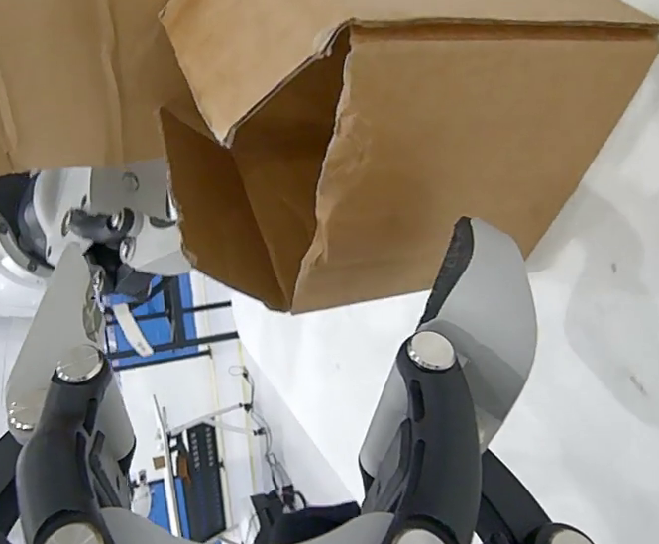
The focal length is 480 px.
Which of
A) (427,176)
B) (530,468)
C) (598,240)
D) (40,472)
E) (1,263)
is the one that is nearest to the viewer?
(40,472)

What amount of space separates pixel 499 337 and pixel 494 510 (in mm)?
29

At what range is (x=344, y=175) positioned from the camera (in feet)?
0.334

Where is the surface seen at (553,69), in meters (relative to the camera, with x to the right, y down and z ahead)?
(0.047, -0.043, 0.105)

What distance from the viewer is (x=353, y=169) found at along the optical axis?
10.2 centimetres

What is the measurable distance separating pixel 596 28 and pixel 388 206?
6.0 cm

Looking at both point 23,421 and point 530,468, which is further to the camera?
point 530,468

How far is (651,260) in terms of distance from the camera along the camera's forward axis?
12.6 centimetres

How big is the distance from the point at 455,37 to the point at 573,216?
3.05 inches

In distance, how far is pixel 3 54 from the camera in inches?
4.45

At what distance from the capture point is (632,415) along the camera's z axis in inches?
5.48

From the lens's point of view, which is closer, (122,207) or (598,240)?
(598,240)

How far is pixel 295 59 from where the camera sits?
0.282 ft

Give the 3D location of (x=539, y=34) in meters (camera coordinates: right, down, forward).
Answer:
(0.042, -0.048, 0.099)

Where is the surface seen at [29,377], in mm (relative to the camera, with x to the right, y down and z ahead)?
(-60, 21, 86)

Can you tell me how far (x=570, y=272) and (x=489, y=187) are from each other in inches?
1.80

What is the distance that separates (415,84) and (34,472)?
0.091 meters

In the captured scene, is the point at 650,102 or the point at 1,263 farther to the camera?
the point at 1,263

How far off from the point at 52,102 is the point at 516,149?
5.06 inches

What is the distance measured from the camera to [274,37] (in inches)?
3.62

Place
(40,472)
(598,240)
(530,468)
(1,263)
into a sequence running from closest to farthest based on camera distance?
(40,472), (598,240), (530,468), (1,263)

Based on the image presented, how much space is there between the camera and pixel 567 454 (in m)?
0.163

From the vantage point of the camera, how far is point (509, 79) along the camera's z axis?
0.102m
